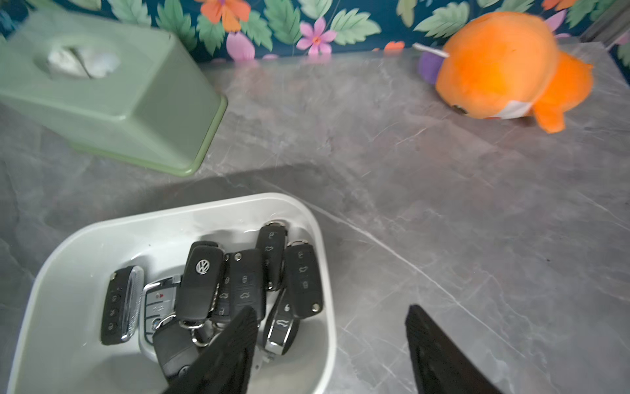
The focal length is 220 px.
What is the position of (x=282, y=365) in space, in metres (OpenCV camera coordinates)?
(-0.041, 0.161, 0.220)

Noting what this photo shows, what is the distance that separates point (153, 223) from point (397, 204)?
26.4 centimetres

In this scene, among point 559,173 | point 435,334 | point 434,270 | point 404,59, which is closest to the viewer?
point 435,334

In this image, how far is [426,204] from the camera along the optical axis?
27.0 cm

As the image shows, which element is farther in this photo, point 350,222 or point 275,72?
point 275,72

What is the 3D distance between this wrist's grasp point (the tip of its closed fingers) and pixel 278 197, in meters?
0.130

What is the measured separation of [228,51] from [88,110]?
0.702 ft

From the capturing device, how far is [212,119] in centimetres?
30.0

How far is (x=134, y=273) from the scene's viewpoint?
0.231 m

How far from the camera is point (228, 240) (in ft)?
0.837

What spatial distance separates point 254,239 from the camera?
0.254 metres

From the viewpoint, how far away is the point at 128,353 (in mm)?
221

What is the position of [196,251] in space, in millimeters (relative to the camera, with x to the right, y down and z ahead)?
(-132, 58, 228)

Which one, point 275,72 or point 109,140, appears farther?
point 275,72

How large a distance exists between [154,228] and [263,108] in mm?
193

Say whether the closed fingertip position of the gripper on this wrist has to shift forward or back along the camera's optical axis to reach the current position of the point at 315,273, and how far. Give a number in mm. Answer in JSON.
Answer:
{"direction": "forward", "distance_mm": 119}

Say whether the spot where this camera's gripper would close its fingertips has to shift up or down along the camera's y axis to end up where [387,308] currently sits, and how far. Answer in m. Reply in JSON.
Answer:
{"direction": "down", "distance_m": 0.065}

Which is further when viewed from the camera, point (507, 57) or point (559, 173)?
point (559, 173)

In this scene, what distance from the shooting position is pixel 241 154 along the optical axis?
0.294 m

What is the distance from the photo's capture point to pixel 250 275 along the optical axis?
8.60 inches

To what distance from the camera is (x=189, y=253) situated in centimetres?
23.1

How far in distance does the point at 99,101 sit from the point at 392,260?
1.074 ft

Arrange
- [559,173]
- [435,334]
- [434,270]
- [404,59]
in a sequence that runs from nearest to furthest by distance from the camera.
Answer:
[435,334], [434,270], [559,173], [404,59]

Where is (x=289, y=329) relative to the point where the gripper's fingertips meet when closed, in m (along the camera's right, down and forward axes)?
(-0.033, 0.072, 0.116)

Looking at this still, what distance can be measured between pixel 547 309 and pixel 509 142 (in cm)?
18.8

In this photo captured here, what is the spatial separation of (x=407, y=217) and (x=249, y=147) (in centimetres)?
21.9

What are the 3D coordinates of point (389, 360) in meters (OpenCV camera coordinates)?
(0.065, 0.157, 0.221)
